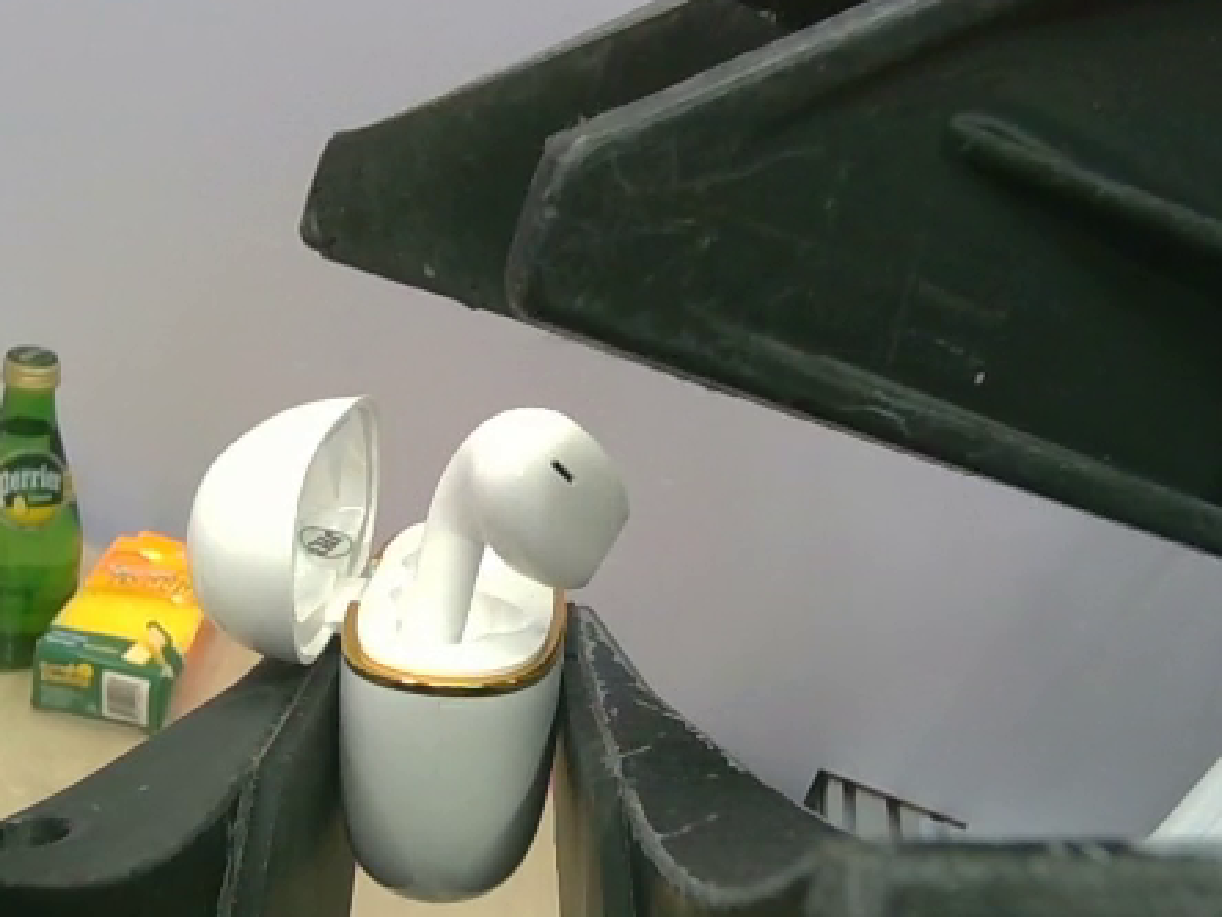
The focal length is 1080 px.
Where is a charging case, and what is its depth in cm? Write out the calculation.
Position in the image: (449, 725)
Opposite edges: (272, 420), (530, 843)
Size in pixels = √((530 − 272)² + (843 − 420)²) = 495 px
Actual size ≈ 5.2 cm
Depth = focal length × actual size ÷ size in pixels = 1080 × 5.2 ÷ 495 = 11.3 cm
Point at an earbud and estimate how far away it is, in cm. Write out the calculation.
Position in the image: (529, 491)
Opposite edges: (433, 499), (591, 578)
Size in pixels = √((591 − 433)² + (578 − 499)²) = 177 px
Actual size ≈ 1.7 cm
Depth = focal length × actual size ÷ size in pixels = 1080 × 1.7 ÷ 177 = 10.4 cm
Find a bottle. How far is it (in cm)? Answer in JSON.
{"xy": [15, 541], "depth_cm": 57.2}
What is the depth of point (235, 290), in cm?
69.5
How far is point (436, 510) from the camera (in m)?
0.109
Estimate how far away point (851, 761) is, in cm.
69.2
